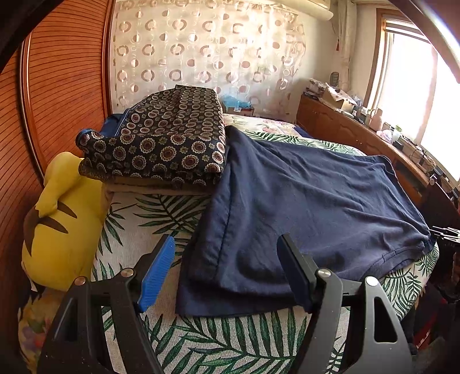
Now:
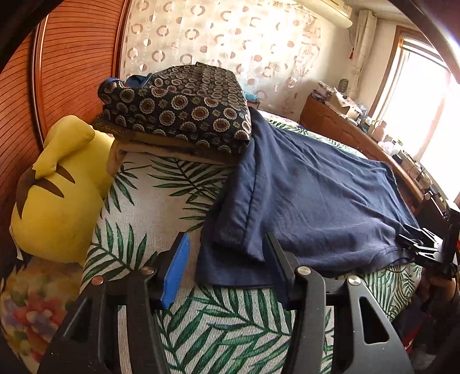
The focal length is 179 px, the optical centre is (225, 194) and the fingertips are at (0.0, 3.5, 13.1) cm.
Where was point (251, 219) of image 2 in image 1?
[224, 254]
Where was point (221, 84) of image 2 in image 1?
[198, 107]
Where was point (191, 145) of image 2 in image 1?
[168, 182]
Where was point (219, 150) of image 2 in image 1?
[194, 184]
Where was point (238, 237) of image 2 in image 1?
[210, 273]
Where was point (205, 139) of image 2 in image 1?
[179, 176]
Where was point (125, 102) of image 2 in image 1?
[100, 152]
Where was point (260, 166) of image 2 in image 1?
[235, 196]
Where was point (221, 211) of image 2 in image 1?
[194, 251]
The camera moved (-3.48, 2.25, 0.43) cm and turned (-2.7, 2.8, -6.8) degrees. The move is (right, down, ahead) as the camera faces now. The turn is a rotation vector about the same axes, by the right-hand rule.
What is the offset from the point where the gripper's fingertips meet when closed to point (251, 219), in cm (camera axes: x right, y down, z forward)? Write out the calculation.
In image 1: (224, 254)
Lens distortion: small
With the camera's turn undone = (224, 254) rotated by (2.7, -2.8, 6.8) degrees = (209, 244)
Disparity in x = 209 - 251 = -42 px
Pixels from centre = 209 - 225 = -16 px
Depth = (focal length * move right - pixels from centre * move ahead) / disparity = (179 * (-3.48) - (-16) * 0.43) / (-42) = (-622.92 - (-6.88)) / (-42) = -616.04 / (-42) = 14.7 cm
Right of the camera = (x - centre x) * depth / focal length = (251 - 225) * 14.7 / 179 = 2.1 cm
Down from the camera = (y - centre y) * depth / focal length = (219 - 194) * 14.7 / 179 = 2.1 cm
Offset = (right, down, depth) - fingertips = (2.1, 2.1, 14.7) - (0.0, 3.5, 13.1) = (2.1, -1.4, 1.6) cm
Between the fingers? no
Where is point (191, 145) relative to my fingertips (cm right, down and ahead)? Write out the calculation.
In image 1: (168, 182)
Lens distortion: small
With the camera's turn undone = (168, 182) rotated by (2.7, -2.8, 6.8) degrees = (160, 166)
Disparity in x = 160 - 191 = -31 px
Pixels from centre = 160 - 225 = -65 px
Depth = (focal length * move right - pixels from centre * move ahead) / disparity = (179 * (-3.48) - (-65) * 0.43) / (-31) = (-622.92 - (-27.95)) / (-31) = -594.97 / (-31) = 19.2 cm
Right of the camera ≈ -3.8 cm
Down from the camera ≈ -5.5 cm
Offset = (right, down, depth) - fingertips = (-3.8, -5.5, 19.2) - (0.0, 3.5, 13.1) = (-3.8, -9.0, 6.1) cm
Between the fingers? no
